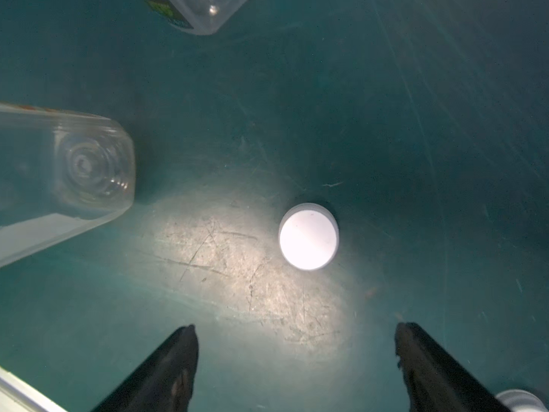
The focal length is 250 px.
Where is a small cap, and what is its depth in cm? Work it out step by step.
Location: (308, 228)
Endpoints: (279, 236), (338, 236)
Apparent size = 338 − 279 = 59 px
Actual size ≈ 3.9 cm
Distance = focal length × actual size ÷ apparent size = 250 × 3.9 ÷ 59 = 16.5 cm
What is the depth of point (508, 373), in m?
0.18
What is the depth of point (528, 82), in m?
0.16
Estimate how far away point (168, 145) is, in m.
0.17
